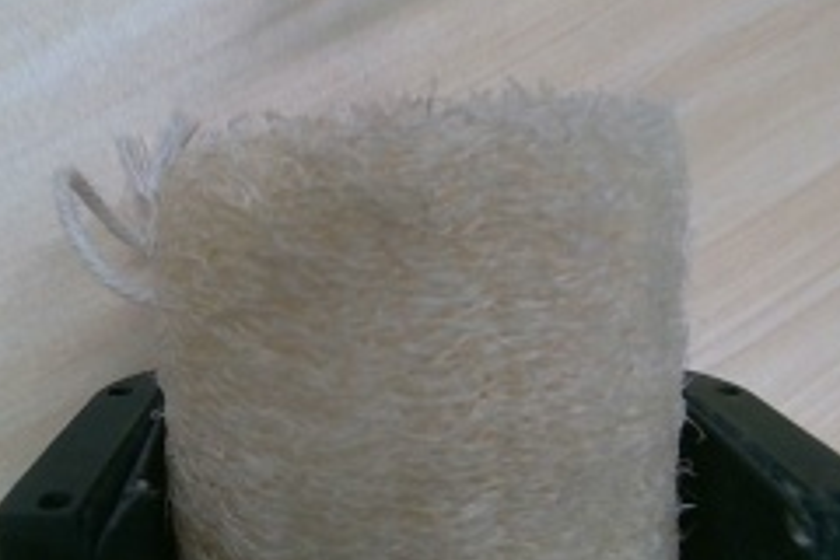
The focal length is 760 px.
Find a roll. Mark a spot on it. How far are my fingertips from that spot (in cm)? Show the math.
Where the fingertips would meet: at (408, 421), depth ≈ 11.4 cm
Roll: at (425, 477), depth ≈ 6.7 cm
Ahead = object depth - fingertip depth = 6.7 - 11.4 = -4.7 cm
Right of the fingertips ≈ -0.2 cm
Down from the fingertips ≈ 0.2 cm
Straight-line distance = √(ahead² + right² + down²) = √((-4.7)² + (-0.2)² + 0.2²) = 4.7 cm
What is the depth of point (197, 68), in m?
0.136
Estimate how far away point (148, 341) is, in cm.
14.2
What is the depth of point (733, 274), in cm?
17.6
